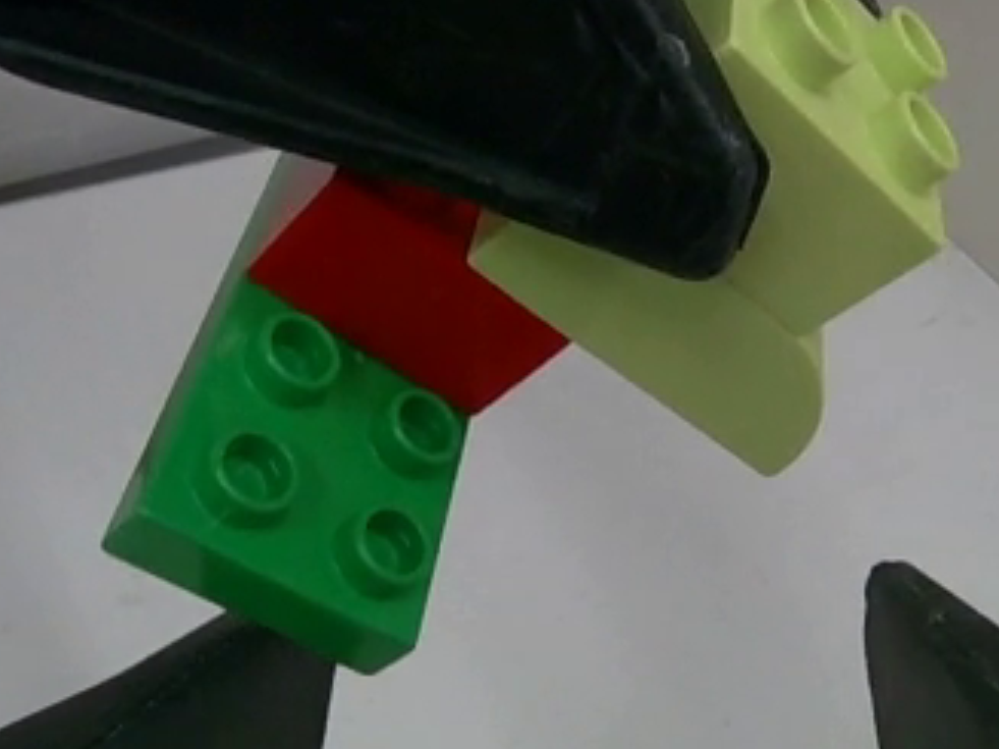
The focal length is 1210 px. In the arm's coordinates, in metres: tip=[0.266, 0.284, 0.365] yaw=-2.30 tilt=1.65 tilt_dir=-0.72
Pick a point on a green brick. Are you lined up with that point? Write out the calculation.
Green brick: pixel (291, 478)
Going straight down, the gripper lands at: (599, 595)
Gap right in the image: about -0.035 m
Gap up in the image: about -0.009 m, ignoring height (the point only appears above the landing spot because of the viewpoint)
Image right, in the arm's axes = (cos(yaw), sin(yaw)) = (cos(-2.30), sin(-2.30)) = (-0.666, -0.746)
Image up, in the arm's axes = (-sin(yaw), cos(yaw)) = (0.746, -0.666)
Move = gap right * image right + gap up * image up = -0.035 * (-0.666, -0.746) + (-0.009) * (0.746, -0.666) = (0.017, 0.032) m
Target = tip + move = (0.266, 0.284) + (0.017, 0.032) = (0.283, 0.316) m
Distance to move = sqrt(0.017^2 + 0.032^2) = 0.036 m
Lined up (within 0.02 m)? 0.036 >= 0.02, so no
